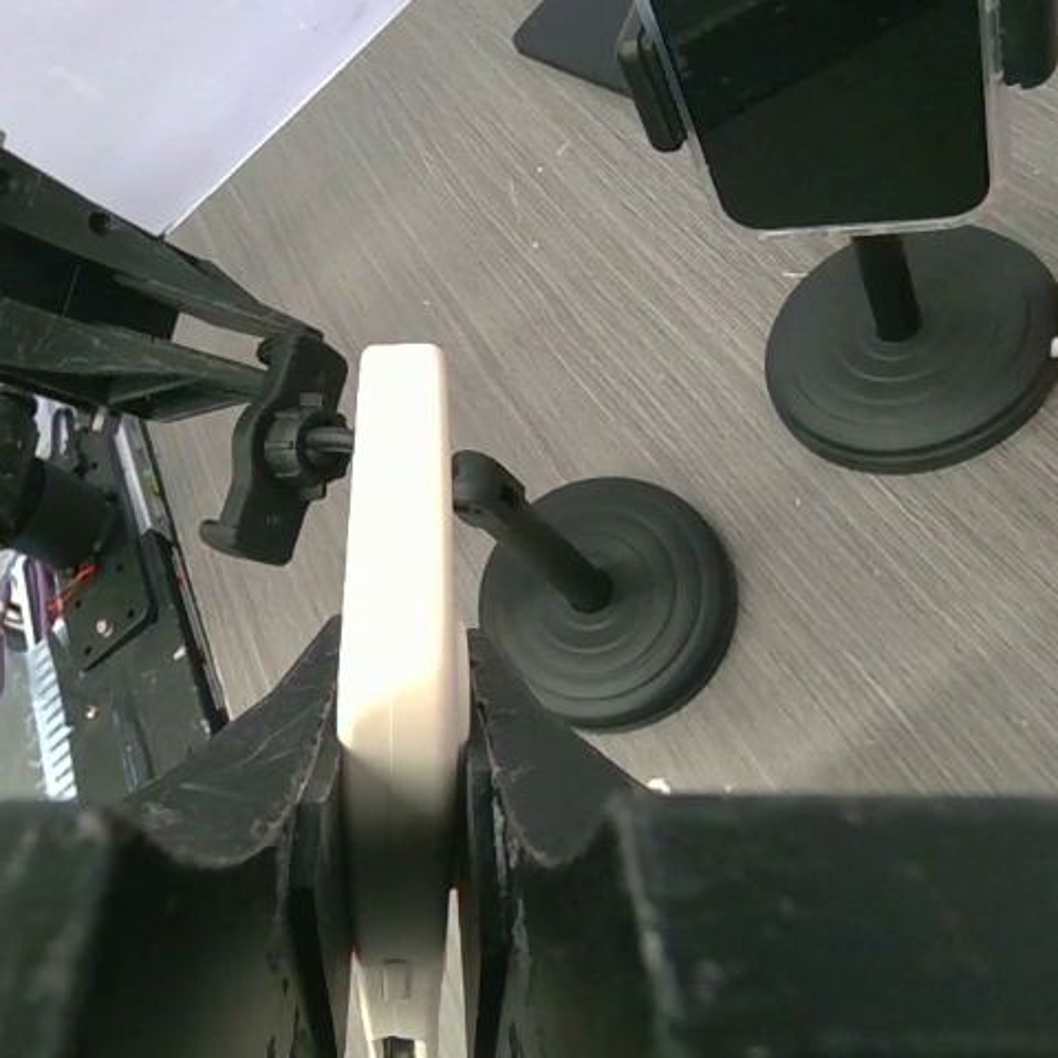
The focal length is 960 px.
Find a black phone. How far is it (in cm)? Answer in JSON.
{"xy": [829, 89], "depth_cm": 23.1}
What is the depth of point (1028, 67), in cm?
20.8
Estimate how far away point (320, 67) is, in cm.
77.3
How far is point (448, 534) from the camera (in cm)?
11.1
